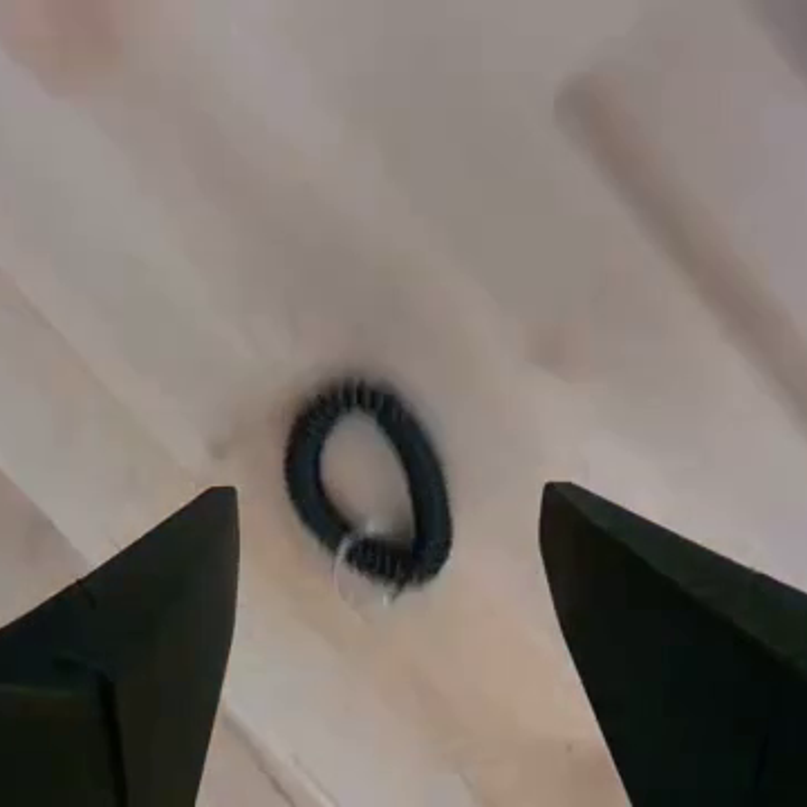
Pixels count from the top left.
Prompt: Compute the depth of the black spring keychain at (400,559) in camera coordinates. I need it in centimeters. No need to be exact. Answer in a sentence.
Response: From where the picture was taken, the black spring keychain at (400,559) is about 20 cm away.

